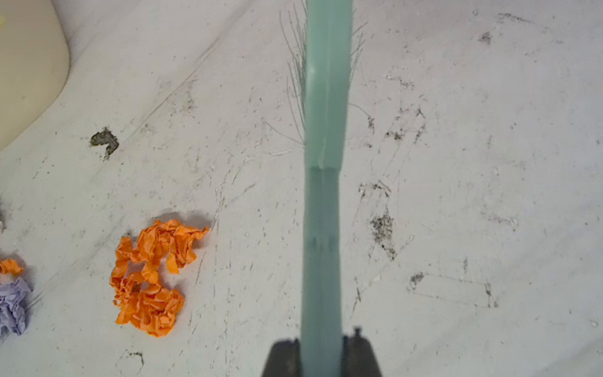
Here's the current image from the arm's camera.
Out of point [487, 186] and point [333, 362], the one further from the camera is point [487, 186].
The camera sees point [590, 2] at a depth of 28.0 centimetres.
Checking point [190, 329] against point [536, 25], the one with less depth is point [536, 25].
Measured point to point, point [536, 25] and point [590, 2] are 3.5 centimetres apart.
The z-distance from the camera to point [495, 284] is 29.3 centimetres.
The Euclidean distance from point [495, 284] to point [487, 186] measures 5.5 centimetres.
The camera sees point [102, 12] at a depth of 43.2 centimetres.
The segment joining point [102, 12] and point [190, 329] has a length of 28.2 centimetres.
